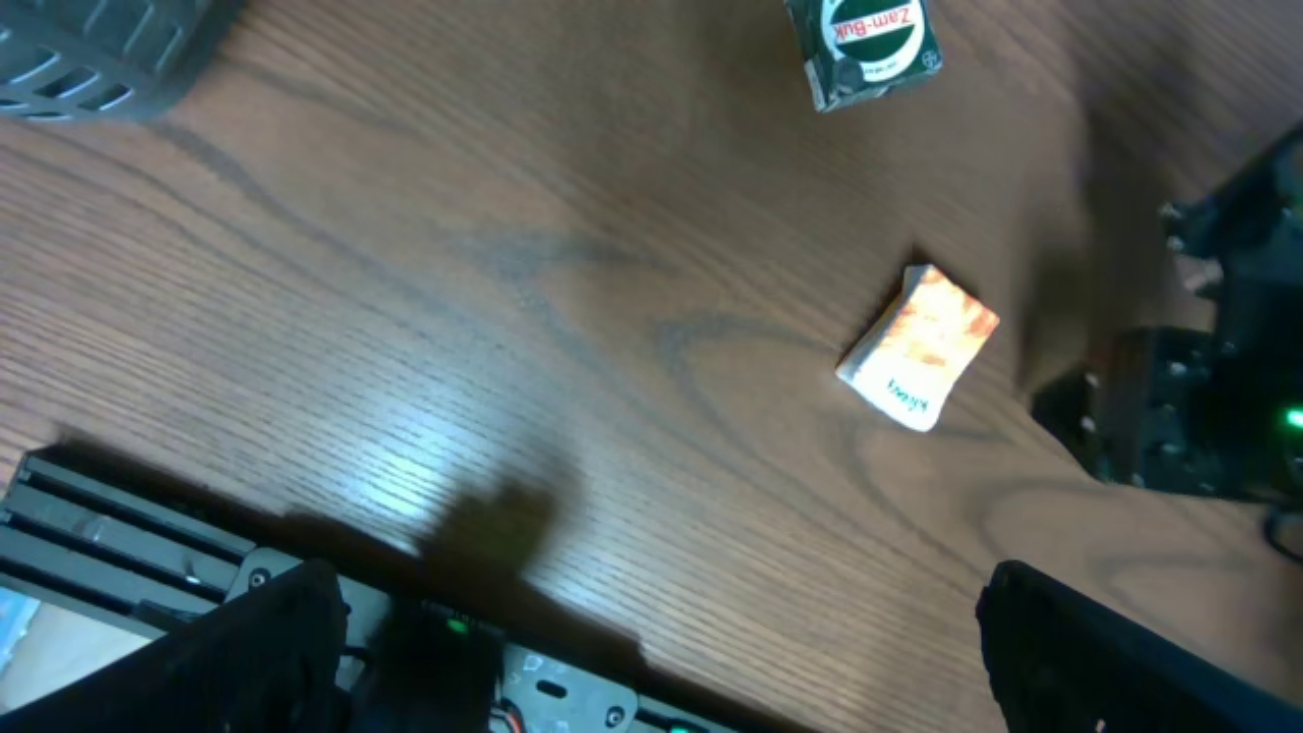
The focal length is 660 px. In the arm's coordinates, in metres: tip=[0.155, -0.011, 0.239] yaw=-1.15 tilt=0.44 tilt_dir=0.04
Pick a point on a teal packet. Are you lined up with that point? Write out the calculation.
Teal packet: at (870, 51)
Going straight down, the gripper lands at: (569, 406)
Offset right in the image ≈ 0.144 m
Offset up in the image ≈ 0.178 m
Image right, in the arm's axes = (cos(yaw), sin(yaw)) = (cos(-1.15), sin(-1.15)) = (0.408, -0.913)
Image up, in the arm's axes = (-sin(yaw), cos(yaw)) = (0.913, 0.408)
Move = offset right · image right + offset up · image up = 0.144 · (0.408, -0.913) + 0.178 · (0.913, 0.408) = (0.221, -0.059) m
Goal = tip + move = (0.155, -0.011) + (0.221, -0.059) = (0.376, -0.070) m
Distance to move = √(0.221² + (-0.059)²) = 0.229 m
Lined up (within 0.02 m)? 0.229 ≥ 0.02, so no
